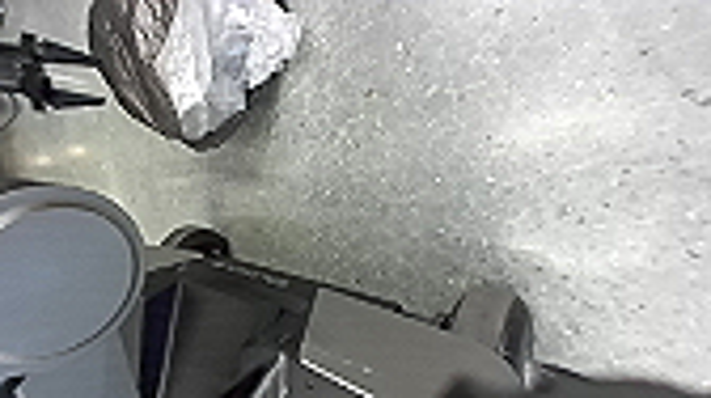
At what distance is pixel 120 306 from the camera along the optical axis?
29.8 centimetres

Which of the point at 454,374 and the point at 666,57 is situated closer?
the point at 454,374

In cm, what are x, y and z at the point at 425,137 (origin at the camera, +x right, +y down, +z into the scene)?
(9.8, -8.5, 52.9)

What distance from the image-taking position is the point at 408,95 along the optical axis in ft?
1.763

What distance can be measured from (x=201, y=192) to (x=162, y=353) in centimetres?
39.7

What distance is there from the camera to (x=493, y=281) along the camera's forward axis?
1.619 feet

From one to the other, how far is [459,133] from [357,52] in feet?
0.665

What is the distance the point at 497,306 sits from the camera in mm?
405

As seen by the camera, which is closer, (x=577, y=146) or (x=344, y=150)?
(x=577, y=146)

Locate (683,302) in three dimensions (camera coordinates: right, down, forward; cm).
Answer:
(33.3, 10.5, 38.6)

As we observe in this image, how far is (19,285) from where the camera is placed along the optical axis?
0.254 metres

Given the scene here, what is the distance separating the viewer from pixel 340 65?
0.596 m

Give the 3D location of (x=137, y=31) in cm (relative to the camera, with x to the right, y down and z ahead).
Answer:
(-30.2, -23.3, 53.1)

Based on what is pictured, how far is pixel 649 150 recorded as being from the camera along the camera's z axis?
1.291 feet

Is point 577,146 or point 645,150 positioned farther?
point 577,146

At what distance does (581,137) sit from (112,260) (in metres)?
0.473

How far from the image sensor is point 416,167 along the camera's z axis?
0.540 meters

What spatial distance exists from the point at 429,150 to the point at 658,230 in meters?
0.268

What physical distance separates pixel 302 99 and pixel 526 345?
48.4 cm

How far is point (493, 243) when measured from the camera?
490 mm

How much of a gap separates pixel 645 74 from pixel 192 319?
0.596 meters

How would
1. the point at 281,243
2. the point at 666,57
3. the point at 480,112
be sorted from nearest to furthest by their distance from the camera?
the point at 666,57 → the point at 480,112 → the point at 281,243

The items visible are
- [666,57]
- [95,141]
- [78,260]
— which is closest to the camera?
[78,260]
